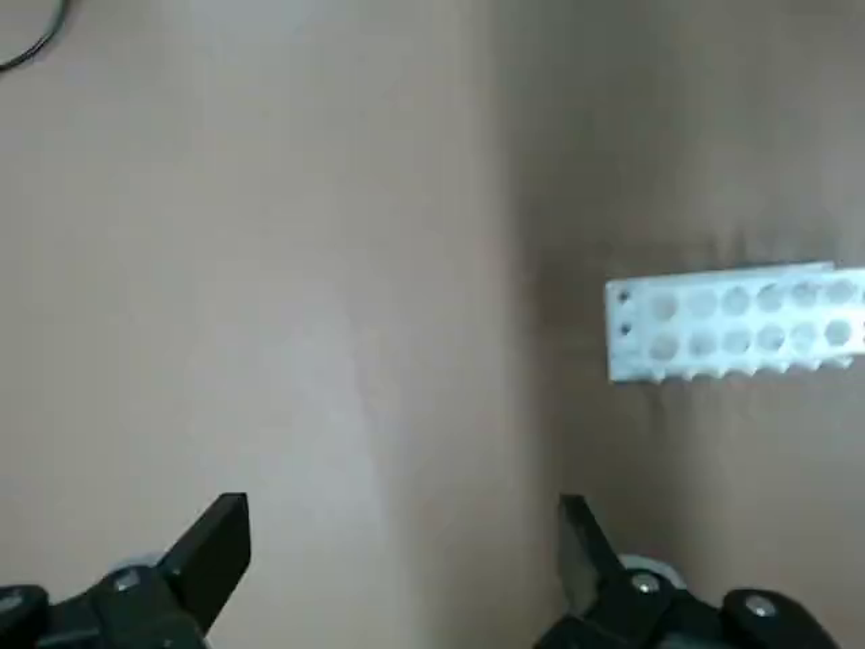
**In the end effector frame, what up/down move lines me up with the rack at 737,321? Answer in a sentence.**
In the gripper's frame, the rack at 737,321 sits relative to its pointing line, up or down, at 0.024 meters up.

**Is the rack at 737,321 right of the gripper or left of it? Answer in a sentence.**
With respect to the fingers, the rack at 737,321 is located on the right.

**Would the hand remain short of the rack at 737,321 following a 0.62 meters forward move along its axis? Reply YES or NO.**
NO.

